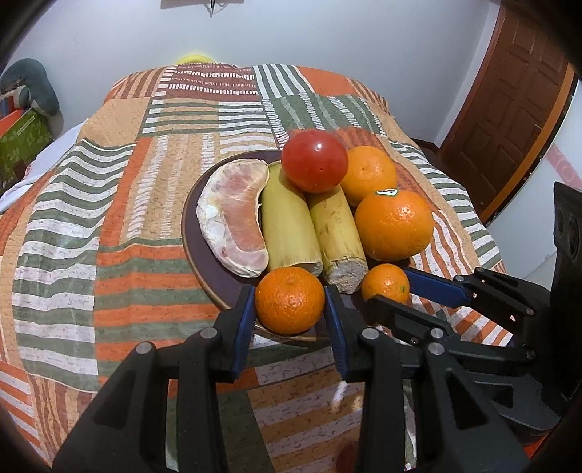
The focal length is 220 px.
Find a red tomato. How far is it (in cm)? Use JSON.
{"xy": [315, 160], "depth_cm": 14.4}
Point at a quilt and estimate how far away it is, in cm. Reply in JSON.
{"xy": [108, 217], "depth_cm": 14.8}
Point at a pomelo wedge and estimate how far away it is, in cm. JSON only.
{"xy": [236, 217], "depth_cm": 14.6}
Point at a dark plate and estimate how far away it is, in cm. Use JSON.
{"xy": [203, 270], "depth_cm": 12.8}
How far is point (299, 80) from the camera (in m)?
0.390
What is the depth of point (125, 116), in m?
0.238
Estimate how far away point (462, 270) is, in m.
0.203
